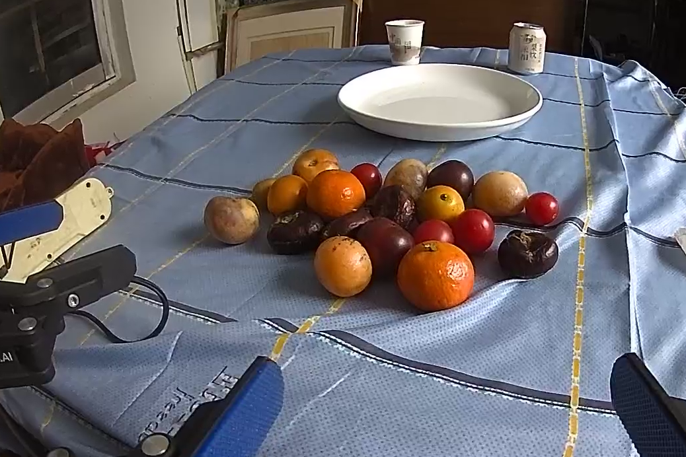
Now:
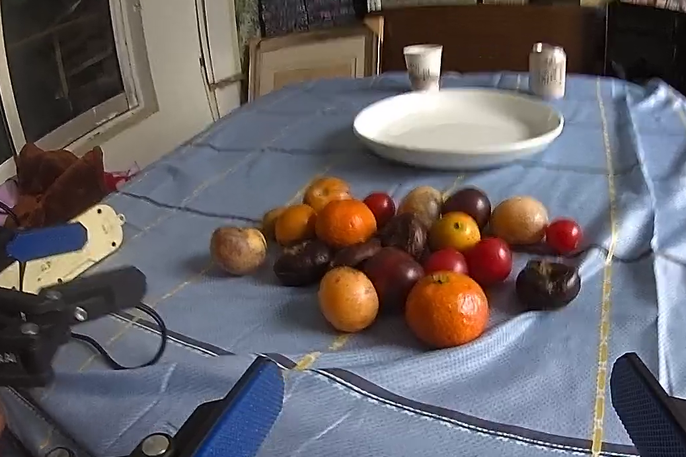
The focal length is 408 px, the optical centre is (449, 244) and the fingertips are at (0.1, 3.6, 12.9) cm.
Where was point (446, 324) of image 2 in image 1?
[436, 289]
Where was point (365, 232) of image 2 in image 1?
[355, 202]
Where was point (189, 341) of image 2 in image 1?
[190, 309]
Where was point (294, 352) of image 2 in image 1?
[294, 317]
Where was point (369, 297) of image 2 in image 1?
[364, 264]
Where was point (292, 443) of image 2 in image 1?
[300, 401]
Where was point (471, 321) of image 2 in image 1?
[459, 287]
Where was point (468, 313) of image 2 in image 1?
[456, 279]
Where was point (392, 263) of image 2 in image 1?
[384, 232]
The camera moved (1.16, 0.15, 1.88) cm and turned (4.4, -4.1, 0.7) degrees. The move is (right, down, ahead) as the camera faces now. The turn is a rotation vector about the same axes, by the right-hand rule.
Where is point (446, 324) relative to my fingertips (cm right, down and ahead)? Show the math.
Match in image 1: (436, 289)
Lens distortion: small
Without the rotation = (436, 289) rotated by (-4.4, 4.1, -0.7) degrees = (466, 321)
Shift in x = 466 - 446 = 20 px
Pixels from centre = 466 - 449 = 17 px
Depth = (focal length * move right - pixels from centre * move ahead) / shift = (408 * 1.16 - 17 * 1.88) / 20 = (473.28 - 31.96) / 20 = 441.32 / 20 = 22.1 cm
Right of the camera = (x - centre x) * depth / focal length = (446 - 449) * 22.1 / 408 = -0.2 cm
Down from the camera = (y - centre y) * depth / focal length = (324 - 244) * 22.1 / 408 = 4.3 cm
From the fingertips = (right, down, depth) - fingertips = (-0.2, 4.3, 22.1) - (0.1, 3.6, 12.9) = (-0.3, 0.7, 9.2) cm
Would closing now pinch that exact spot? no
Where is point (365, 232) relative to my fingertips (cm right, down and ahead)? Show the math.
Match in image 1: (355, 202)
Lens distortion: small
Without the rotation = (355, 202) rotated by (-4.4, 4.1, -0.7) degrees = (385, 235)
Shift in x = 385 - 365 = 20 px
Pixels from centre = 385 - 449 = -64 px
Depth = (focal length * move right - pixels from centre * move ahead) / shift = (408 * 1.16 - (-64) * 1.88) / 20 = (473.28 - (-120.32)) / 20 = 593.6 / 20 = 29.7 cm
Right of the camera = (x - centre x) * depth / focal length = (365 - 449) * 29.7 / 408 = -6.1 cm
Down from the camera = (y - centre y) * depth / focal length = (232 - 244) * 29.7 / 408 = -0.9 cm
From the fingertips = (right, down, depth) - fingertips = (-6.1, -0.9, 29.7) - (0.1, 3.6, 12.9) = (-6.2, -4.5, 16.8) cm
Would closing now pinch that exact spot? no
